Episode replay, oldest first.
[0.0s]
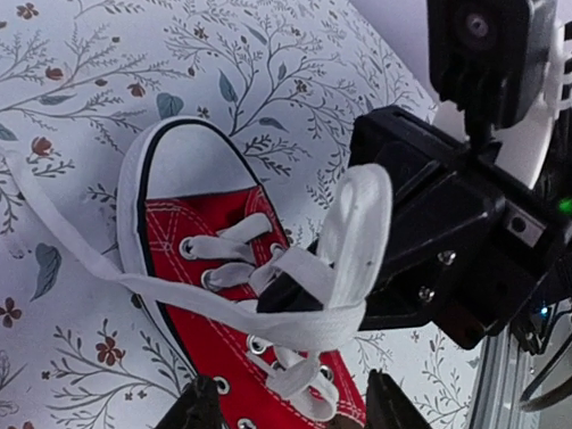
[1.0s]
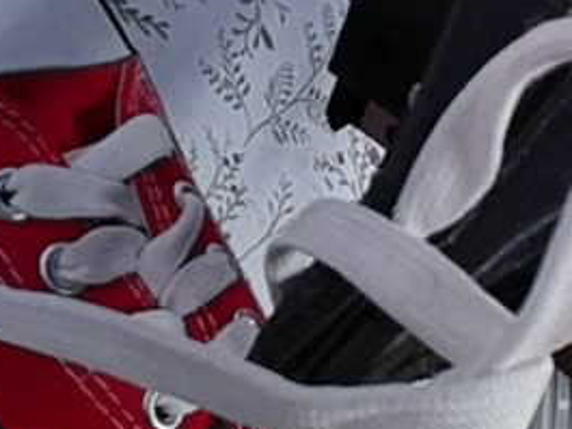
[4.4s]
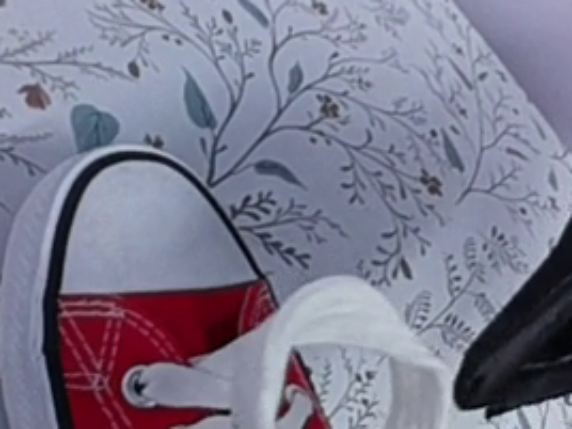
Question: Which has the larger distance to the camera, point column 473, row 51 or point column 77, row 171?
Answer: point column 473, row 51

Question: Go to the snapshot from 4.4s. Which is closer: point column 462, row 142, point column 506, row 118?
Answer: point column 462, row 142

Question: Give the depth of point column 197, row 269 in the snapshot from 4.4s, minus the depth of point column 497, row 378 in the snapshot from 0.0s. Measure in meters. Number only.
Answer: -0.163

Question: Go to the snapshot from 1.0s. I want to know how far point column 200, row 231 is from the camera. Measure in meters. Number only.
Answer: 0.156

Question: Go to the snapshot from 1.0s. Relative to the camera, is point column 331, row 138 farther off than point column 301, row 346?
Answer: Yes.

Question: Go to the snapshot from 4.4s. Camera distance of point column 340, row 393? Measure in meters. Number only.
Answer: 0.263

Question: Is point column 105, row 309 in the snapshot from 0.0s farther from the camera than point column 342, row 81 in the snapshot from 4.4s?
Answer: No.

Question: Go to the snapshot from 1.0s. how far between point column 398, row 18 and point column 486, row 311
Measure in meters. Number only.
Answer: 0.087

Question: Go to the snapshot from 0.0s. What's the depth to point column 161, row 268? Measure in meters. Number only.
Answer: 0.156

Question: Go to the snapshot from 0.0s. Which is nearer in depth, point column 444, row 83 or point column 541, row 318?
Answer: point column 444, row 83

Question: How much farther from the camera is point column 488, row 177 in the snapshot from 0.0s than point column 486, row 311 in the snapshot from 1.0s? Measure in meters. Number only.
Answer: 0.059

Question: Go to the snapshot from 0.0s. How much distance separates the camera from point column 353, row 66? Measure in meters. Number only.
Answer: 0.438

